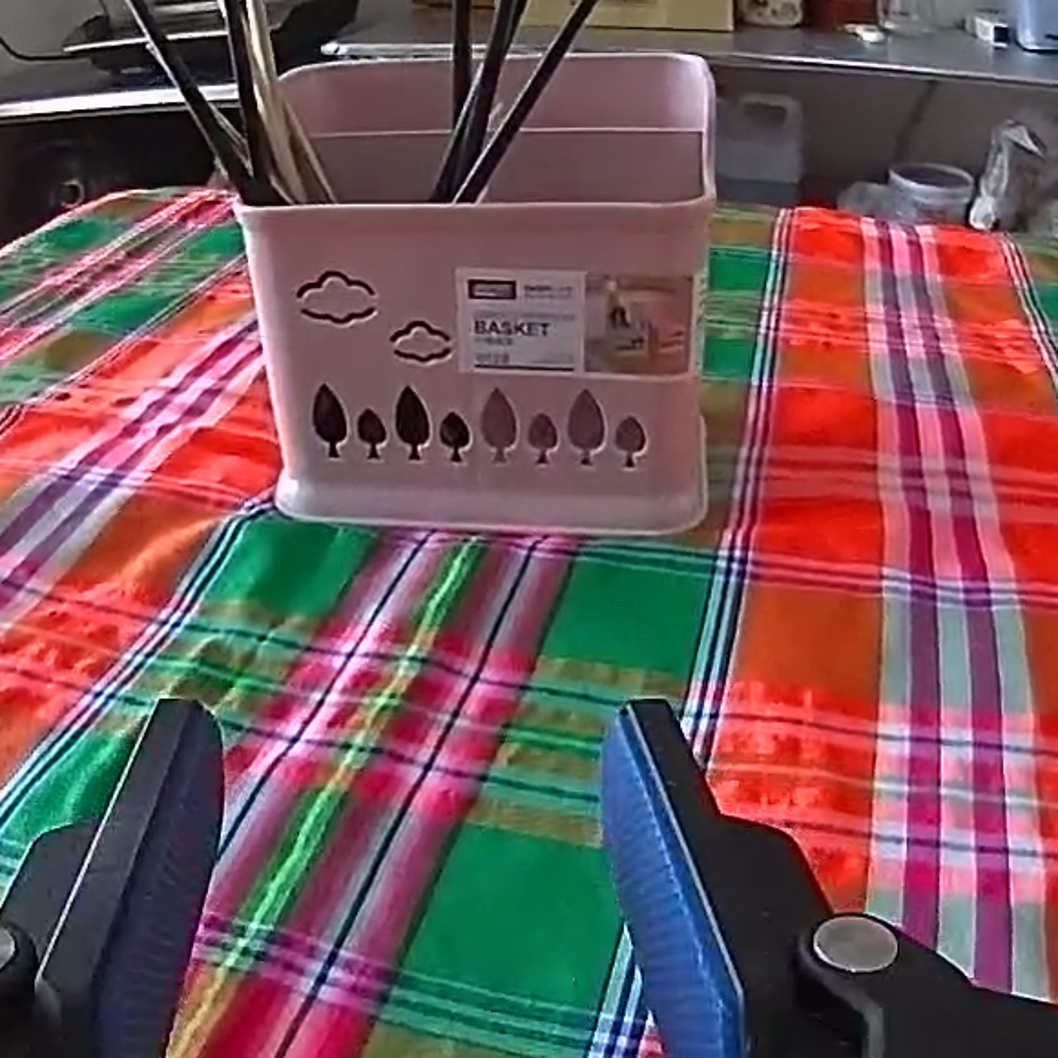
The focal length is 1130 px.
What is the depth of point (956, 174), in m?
1.46
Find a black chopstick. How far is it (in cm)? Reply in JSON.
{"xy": [212, 128], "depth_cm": 34.8}
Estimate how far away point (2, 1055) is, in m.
0.07
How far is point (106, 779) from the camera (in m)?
0.27
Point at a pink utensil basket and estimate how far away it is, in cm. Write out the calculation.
Location: (497, 367)
Edge pixels: (254, 293), (703, 293)
Apparent size = 703 - 254 = 449 px
Actual size ~ 13.9 cm
Depth = focal length * actual size / apparent size = 1130 * 13.9 / 449 = 35.0 cm
